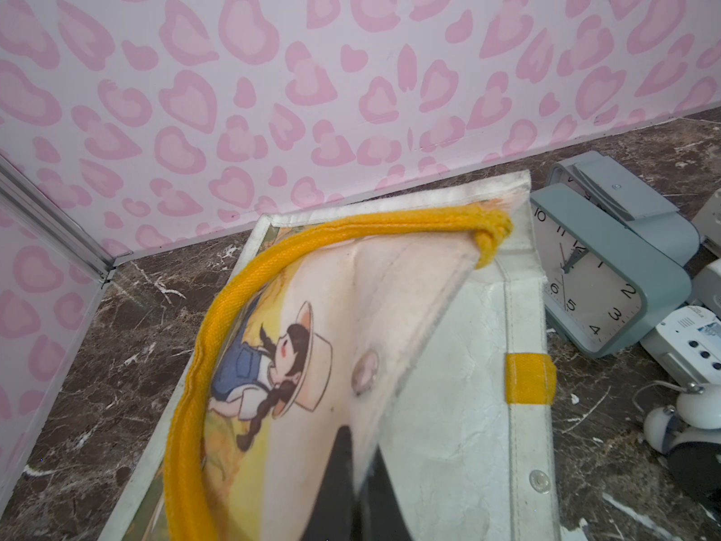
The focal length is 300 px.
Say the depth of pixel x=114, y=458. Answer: 32.7 centimeters.
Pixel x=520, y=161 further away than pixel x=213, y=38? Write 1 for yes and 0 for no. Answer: 1
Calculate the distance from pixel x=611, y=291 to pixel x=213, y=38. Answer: 49.5 centimeters.
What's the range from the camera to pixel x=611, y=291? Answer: 25.5 centimeters.
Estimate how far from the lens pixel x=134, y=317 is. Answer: 44.8 centimeters.
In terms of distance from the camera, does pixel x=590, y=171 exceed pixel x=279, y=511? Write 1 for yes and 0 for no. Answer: 1
